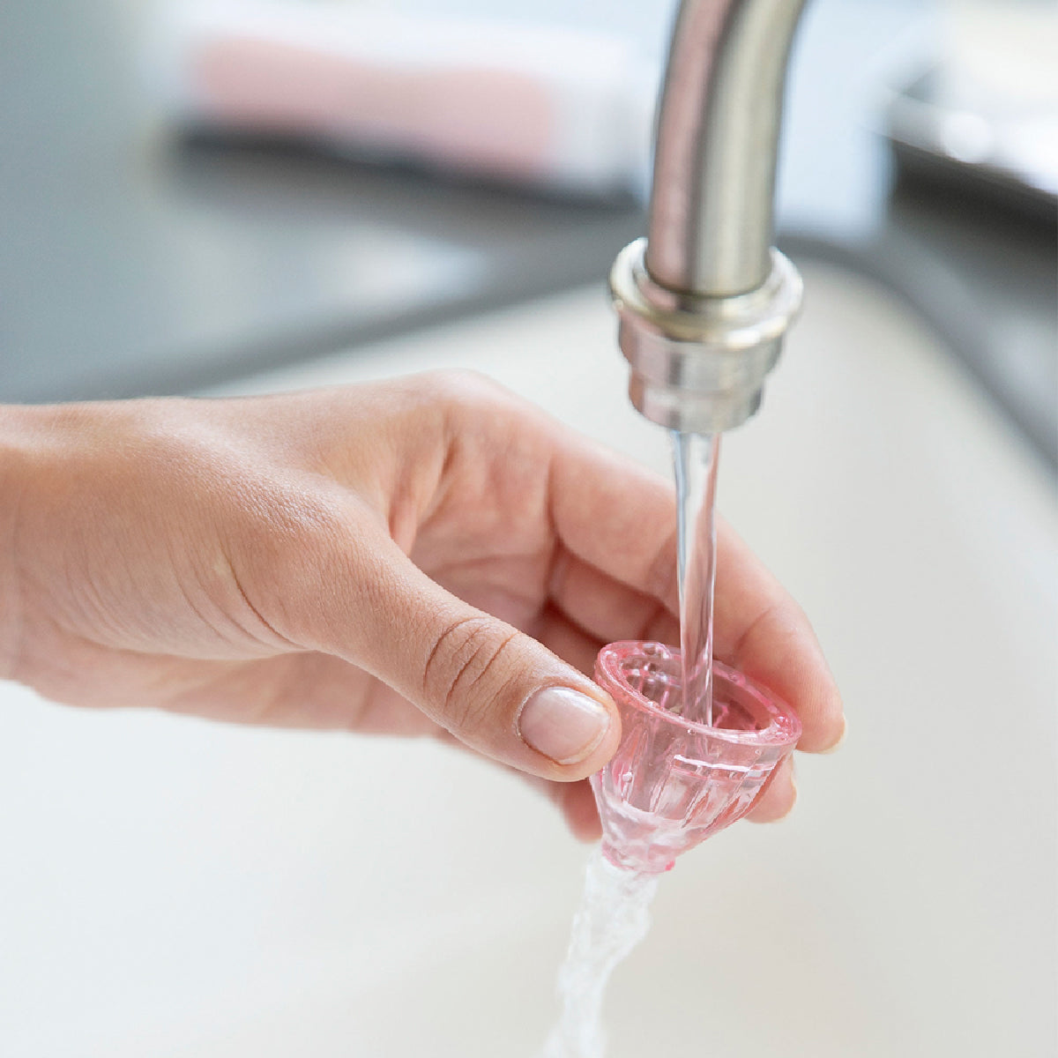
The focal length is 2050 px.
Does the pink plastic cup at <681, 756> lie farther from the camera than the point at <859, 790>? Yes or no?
No
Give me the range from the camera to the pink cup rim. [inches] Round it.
15
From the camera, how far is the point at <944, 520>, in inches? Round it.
19
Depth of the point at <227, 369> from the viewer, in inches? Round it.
19
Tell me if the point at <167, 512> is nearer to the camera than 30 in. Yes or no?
Yes
